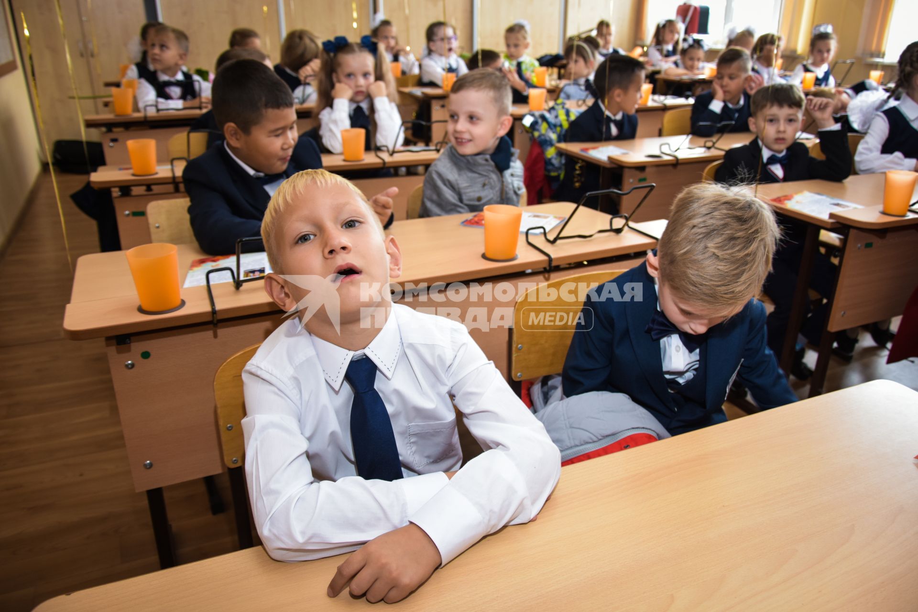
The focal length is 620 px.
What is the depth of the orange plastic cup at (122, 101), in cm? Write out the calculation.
Edges: (122, 87), (122, 115)
True span ~ 17.8 cm
Span in the image = 115 - 87 = 28 px
Distance = focal length * true span / span in the image = 620 * 17.8 / 28 = 394.1 cm
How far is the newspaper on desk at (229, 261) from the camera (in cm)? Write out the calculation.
Edges: (186, 274), (269, 263)
True span ~ 21.5 cm
Span in the image = sqrt((269 - 186)**2 + (274 - 263)**2) = 84 px
Distance = focal length * true span / span in the image = 620 * 21.5 / 84 = 158.7 cm
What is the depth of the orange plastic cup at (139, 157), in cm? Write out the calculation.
Edges: (141, 138), (141, 176)
True span ~ 15.4 cm
Span in the image = 176 - 138 = 38 px
Distance = focal length * true span / span in the image = 620 * 15.4 / 38 = 251.3 cm
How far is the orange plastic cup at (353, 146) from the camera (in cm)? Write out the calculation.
Edges: (353, 127), (353, 161)
True span ~ 15.8 cm
Span in the image = 161 - 127 = 34 px
Distance = focal length * true span / span in the image = 620 * 15.8 / 34 = 288.1 cm
